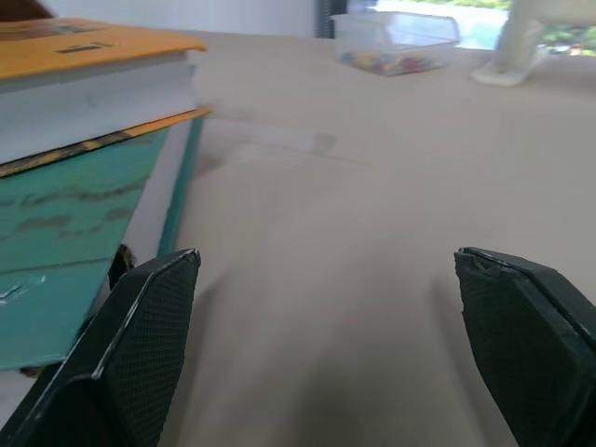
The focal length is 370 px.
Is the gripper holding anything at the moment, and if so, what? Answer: No, the gripper is open with nothing held between its fingers.
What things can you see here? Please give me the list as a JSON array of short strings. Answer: ["teal book", "orange-covered book", "two black gripper fingers", "pale tabletop", "clear plastic container with colorful contents", "white object with a rounded base", "window"]
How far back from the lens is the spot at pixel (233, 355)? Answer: Approx. 10.2 cm
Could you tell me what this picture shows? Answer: A pair of black gripper fingers reaches over a pale tabletop beside a stack of books, with a clear plastic container and a white object blurred in the background.
